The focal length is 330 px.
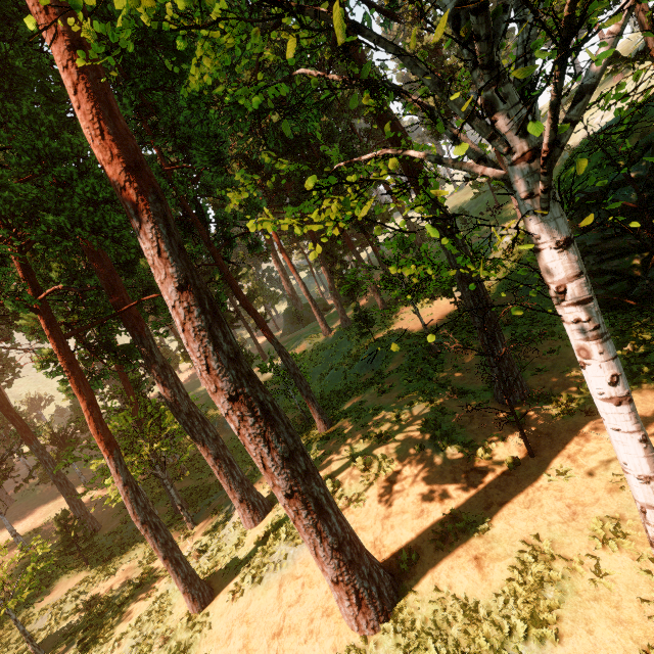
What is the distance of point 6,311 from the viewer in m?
23.2

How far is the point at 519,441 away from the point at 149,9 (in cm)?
1362

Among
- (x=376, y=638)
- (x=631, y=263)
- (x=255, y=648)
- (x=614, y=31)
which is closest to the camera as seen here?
(x=614, y=31)

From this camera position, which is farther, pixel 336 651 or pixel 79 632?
pixel 79 632

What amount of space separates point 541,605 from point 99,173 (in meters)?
14.9

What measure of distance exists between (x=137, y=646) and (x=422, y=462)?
11.5 m

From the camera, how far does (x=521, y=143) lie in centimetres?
488

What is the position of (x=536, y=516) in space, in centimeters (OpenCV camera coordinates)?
(532, 481, 829)

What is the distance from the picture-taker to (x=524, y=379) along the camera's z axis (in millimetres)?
14055

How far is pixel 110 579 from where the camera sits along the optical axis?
54.6ft

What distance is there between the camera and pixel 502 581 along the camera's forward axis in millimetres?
7254

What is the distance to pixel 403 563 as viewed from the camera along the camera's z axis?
28.7 feet

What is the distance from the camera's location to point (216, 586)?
38.8 ft

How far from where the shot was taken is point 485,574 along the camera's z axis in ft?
24.8

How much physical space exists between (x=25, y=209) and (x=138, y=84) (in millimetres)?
4754

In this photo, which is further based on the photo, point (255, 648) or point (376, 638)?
point (255, 648)

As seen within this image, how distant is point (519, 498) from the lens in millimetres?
9055

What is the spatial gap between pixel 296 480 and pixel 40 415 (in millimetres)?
65829

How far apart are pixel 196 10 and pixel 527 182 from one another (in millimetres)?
5374

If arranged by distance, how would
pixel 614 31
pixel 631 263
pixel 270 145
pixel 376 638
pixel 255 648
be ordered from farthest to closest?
pixel 631 263
pixel 270 145
pixel 255 648
pixel 376 638
pixel 614 31

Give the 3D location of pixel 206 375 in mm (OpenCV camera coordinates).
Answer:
(-2497, 1009, 6801)

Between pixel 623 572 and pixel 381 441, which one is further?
pixel 381 441

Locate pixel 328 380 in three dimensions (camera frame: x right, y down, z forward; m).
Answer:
(0.13, 4.55, 27.75)
